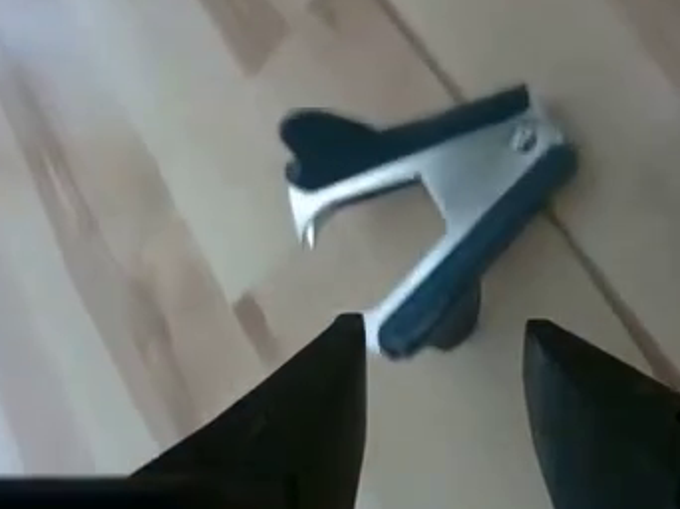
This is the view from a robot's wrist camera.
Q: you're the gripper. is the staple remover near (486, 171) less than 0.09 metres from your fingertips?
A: yes
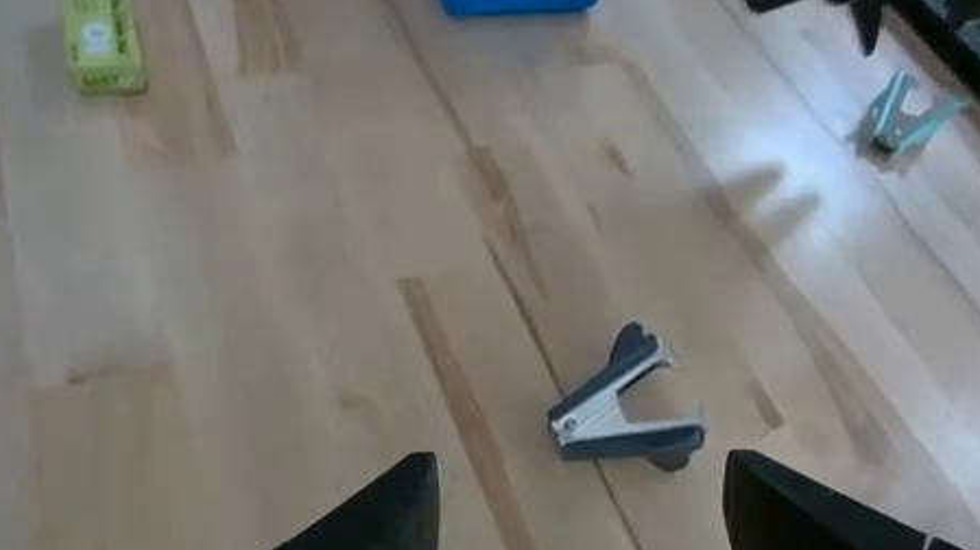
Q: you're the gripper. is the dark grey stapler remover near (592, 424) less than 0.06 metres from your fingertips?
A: no
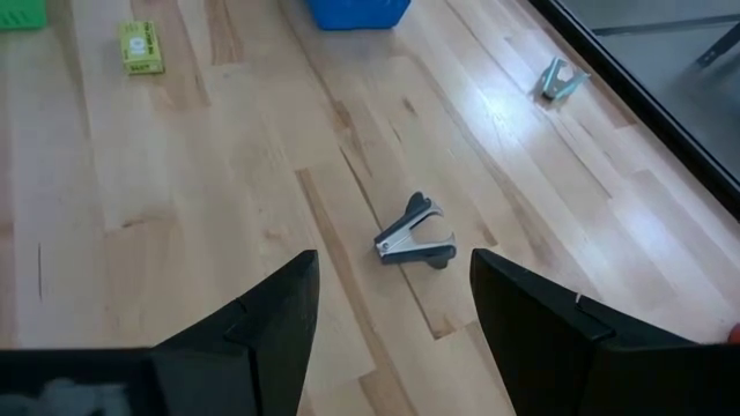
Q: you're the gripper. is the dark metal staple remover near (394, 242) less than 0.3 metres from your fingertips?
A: yes
